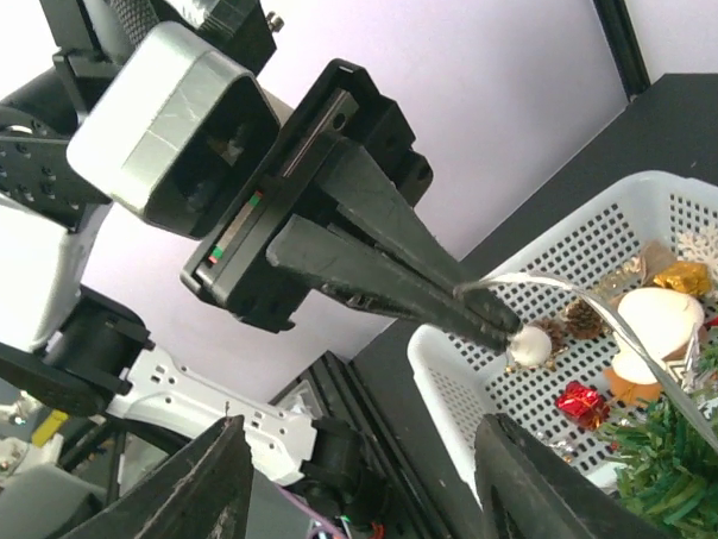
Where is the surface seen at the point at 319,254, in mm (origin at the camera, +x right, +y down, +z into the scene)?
(-13, -5, 149)

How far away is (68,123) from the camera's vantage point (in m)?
0.21

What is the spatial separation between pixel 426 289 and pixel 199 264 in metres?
0.08

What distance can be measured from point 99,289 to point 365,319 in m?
0.43

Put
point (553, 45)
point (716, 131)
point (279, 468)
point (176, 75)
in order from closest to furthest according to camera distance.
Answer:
1. point (176, 75)
2. point (279, 468)
3. point (716, 131)
4. point (553, 45)

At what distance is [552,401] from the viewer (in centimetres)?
51.7

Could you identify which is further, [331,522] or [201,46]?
[331,522]

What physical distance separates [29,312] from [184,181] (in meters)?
0.30

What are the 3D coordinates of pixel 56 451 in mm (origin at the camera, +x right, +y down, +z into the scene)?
(-809, 487, 1209)

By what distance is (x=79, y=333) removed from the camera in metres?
0.39

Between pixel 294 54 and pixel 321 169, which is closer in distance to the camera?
pixel 321 169

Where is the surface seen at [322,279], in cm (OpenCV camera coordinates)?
(-1.2, 0.3, 15.0)

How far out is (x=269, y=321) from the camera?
7.35 inches

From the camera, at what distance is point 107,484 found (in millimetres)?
1041

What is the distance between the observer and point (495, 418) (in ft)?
0.29

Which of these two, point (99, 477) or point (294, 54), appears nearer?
point (294, 54)

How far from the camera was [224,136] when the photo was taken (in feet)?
0.38

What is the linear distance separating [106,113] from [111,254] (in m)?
0.66

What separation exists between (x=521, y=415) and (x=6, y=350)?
501 millimetres

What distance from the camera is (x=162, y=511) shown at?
6.2 cm

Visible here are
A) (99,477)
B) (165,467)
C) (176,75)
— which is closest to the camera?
(165,467)

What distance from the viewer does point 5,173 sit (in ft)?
0.74

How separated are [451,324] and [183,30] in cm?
10.6
